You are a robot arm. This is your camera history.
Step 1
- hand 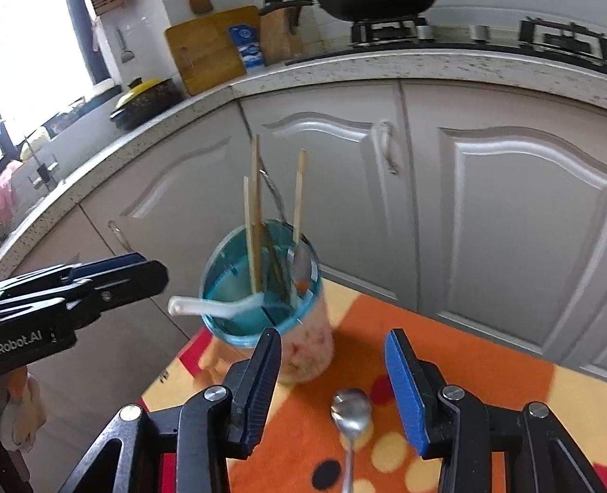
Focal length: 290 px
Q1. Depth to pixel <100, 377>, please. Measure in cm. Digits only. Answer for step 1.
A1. 57.6

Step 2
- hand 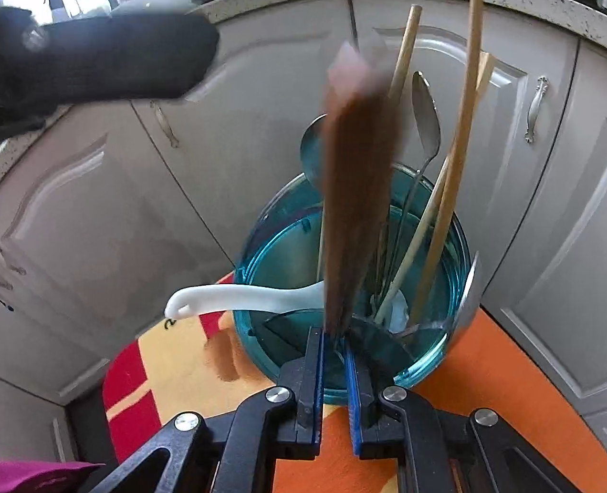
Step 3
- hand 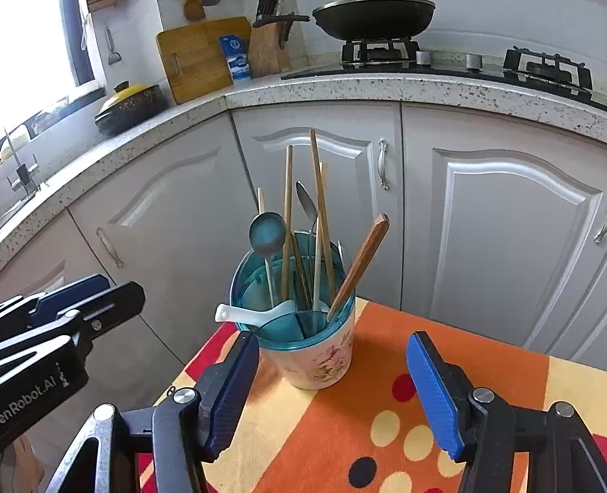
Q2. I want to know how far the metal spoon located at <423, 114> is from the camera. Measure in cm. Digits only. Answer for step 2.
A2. 11.9

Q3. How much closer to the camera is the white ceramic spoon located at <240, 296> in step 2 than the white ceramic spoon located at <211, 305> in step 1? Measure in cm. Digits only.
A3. 12.0

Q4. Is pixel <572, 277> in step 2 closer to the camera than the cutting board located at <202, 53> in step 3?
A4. Yes.

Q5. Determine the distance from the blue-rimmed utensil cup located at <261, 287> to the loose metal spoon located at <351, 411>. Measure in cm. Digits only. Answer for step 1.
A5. 15.7

